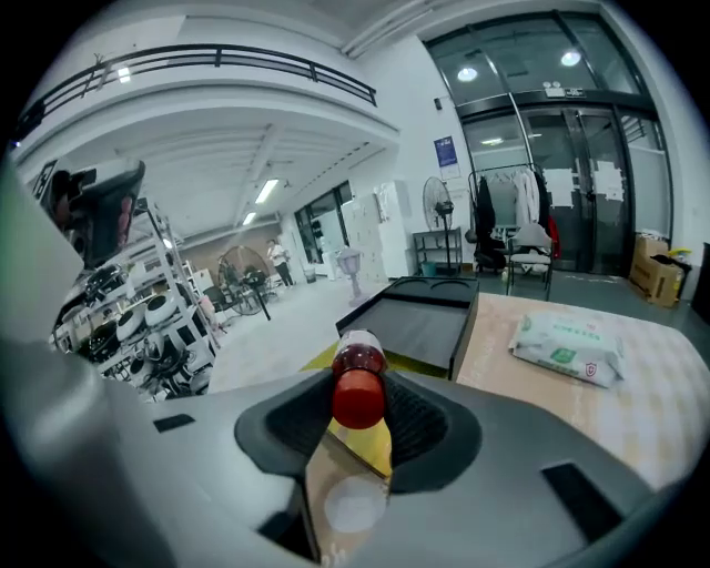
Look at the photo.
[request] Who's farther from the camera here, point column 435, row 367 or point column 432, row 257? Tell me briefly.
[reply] Farther: point column 432, row 257
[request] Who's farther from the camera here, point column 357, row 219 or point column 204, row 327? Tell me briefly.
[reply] Farther: point column 357, row 219
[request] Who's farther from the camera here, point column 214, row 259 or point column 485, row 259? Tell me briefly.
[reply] Farther: point column 214, row 259
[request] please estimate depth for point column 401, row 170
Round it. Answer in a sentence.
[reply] Point column 401, row 170 sits about 270 centimeters away.
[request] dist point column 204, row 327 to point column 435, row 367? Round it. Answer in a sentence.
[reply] I get 224 centimeters.
